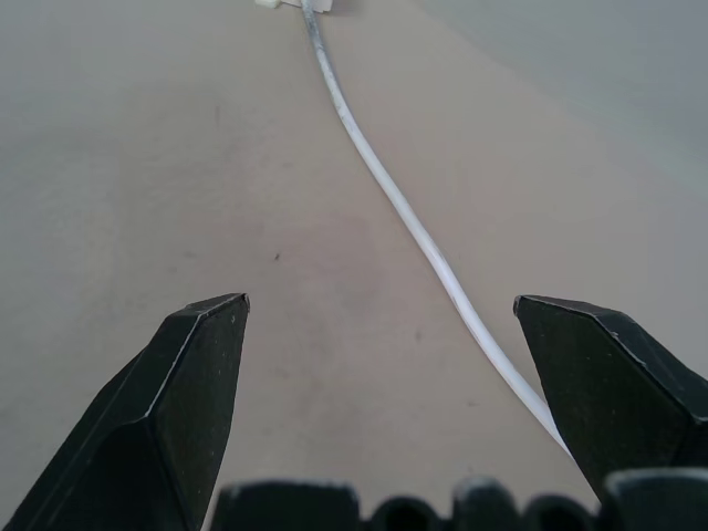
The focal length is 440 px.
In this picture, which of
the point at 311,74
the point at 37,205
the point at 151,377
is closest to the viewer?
the point at 151,377

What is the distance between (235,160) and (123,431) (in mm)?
175

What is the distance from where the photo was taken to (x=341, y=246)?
0.205 m

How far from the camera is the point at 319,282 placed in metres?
0.192

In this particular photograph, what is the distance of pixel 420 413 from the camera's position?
0.169 m

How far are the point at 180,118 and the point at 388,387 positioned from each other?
0.166 meters

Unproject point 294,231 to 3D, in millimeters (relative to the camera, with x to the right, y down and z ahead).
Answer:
(-25, -15, 203)

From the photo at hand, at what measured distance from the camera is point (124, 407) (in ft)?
0.198

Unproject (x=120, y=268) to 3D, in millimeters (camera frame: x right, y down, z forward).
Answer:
(-91, 1, 172)

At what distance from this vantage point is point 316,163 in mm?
228

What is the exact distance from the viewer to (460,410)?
0.173 metres

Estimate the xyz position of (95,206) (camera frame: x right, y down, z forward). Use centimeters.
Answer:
(-10.7, -2.5, 18.3)

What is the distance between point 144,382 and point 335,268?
138 millimetres

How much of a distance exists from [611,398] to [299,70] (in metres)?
0.246

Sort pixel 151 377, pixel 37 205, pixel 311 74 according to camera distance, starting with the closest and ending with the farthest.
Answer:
pixel 151 377 → pixel 37 205 → pixel 311 74

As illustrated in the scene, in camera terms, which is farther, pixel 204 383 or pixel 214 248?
pixel 214 248

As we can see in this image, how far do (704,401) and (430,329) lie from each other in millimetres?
135

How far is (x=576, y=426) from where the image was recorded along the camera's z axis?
80 mm

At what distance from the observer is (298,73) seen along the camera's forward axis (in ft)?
0.848

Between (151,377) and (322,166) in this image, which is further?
(322,166)

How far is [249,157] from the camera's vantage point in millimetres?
218

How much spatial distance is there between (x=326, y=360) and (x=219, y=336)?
9.2 centimetres

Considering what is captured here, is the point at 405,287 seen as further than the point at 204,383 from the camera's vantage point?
Yes
